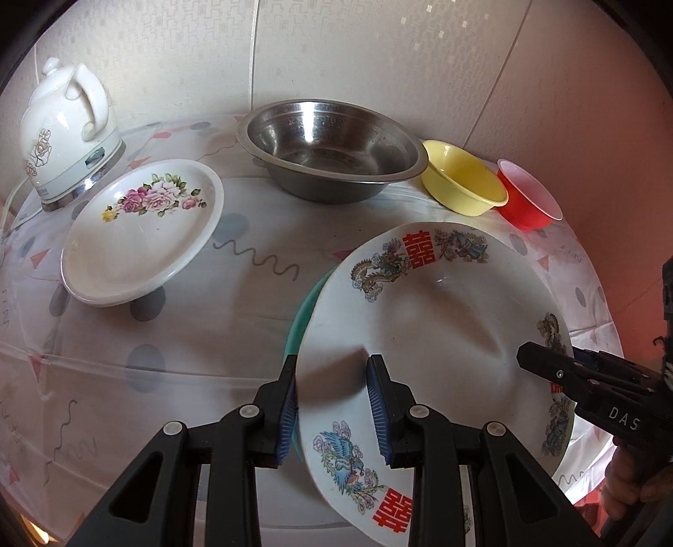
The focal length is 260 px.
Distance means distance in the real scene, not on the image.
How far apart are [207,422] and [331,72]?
0.421 m

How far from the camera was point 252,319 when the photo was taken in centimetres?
15.5

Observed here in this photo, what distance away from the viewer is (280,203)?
20.8 cm

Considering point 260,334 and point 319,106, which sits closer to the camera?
point 260,334

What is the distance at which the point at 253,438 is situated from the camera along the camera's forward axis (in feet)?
0.226

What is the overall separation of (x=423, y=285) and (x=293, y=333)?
0.085 meters

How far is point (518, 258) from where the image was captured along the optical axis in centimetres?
15.6

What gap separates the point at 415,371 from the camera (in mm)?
145

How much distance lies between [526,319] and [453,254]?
0.261 feet

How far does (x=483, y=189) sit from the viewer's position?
263 millimetres

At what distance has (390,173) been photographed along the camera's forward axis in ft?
0.771

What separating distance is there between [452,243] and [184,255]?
0.171m

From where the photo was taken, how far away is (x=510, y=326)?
0.523 feet

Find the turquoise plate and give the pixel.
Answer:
[300,319]

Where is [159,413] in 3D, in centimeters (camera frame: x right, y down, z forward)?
(-10.2, 6.9, 11.3)

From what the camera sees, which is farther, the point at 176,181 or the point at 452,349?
the point at 176,181

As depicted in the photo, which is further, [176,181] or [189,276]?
[176,181]

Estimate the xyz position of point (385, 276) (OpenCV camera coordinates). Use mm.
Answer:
(28, -10, 144)
